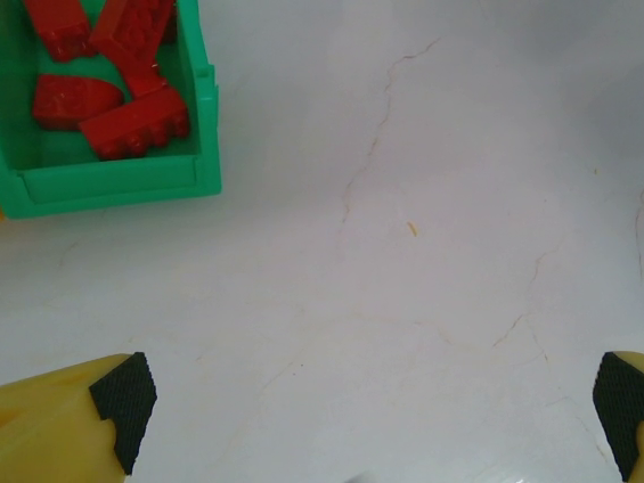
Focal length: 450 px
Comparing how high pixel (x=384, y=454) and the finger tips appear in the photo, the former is lower.
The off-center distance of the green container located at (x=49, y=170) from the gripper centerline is 18 cm to the left.
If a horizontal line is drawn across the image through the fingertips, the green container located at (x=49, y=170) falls above it.
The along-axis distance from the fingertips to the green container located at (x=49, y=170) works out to 17 cm.
